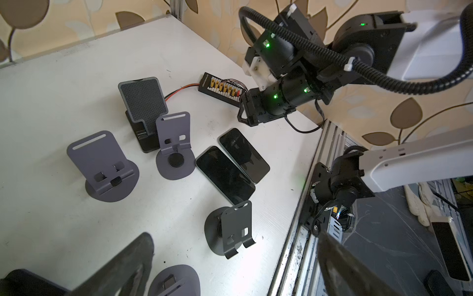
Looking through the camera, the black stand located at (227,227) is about 265 millimeters away.
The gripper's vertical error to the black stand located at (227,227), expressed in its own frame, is 139 millimeters down.
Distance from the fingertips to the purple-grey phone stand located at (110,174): 271 millimeters.
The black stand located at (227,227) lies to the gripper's left.
